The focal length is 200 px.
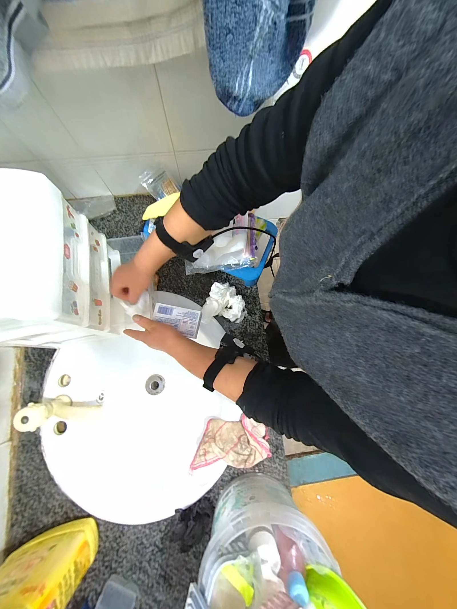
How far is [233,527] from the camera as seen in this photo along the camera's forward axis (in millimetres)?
307

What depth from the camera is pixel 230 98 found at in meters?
0.234

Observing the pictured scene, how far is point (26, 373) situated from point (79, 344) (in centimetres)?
13.0

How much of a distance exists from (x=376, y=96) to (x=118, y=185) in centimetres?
60.7

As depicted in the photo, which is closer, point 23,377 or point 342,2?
point 342,2

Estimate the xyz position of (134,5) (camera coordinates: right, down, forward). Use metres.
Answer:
(-0.095, -0.303, 0.199)

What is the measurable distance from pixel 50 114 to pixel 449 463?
0.704 metres

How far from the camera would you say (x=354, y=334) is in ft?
0.576

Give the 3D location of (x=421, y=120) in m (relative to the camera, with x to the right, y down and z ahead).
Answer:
(0.111, -0.105, 0.113)

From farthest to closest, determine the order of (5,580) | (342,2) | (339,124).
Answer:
1. (5,580)
2. (342,2)
3. (339,124)

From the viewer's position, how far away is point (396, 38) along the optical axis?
114 millimetres

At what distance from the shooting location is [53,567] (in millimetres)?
307

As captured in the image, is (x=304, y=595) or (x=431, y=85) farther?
(x=304, y=595)

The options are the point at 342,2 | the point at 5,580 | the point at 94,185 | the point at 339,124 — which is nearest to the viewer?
the point at 339,124

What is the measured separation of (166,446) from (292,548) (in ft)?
1.078

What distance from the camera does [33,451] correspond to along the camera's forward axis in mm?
434

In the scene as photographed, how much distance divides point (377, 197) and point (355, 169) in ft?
0.088

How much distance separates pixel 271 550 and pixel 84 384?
49.0cm

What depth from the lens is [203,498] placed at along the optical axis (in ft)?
1.403

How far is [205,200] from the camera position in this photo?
0.281 m

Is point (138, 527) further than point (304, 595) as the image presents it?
Yes

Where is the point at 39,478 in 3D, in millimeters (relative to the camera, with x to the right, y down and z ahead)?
(-410, 377, 427)

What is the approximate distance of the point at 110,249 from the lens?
1.748 feet
